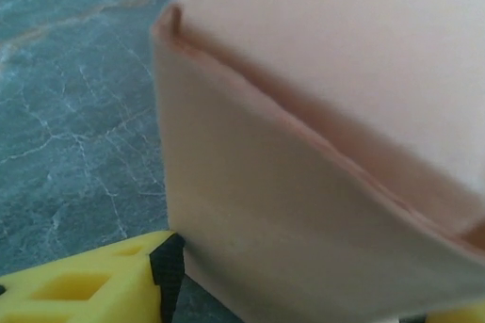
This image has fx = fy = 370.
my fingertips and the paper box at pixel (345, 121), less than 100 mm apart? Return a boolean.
True
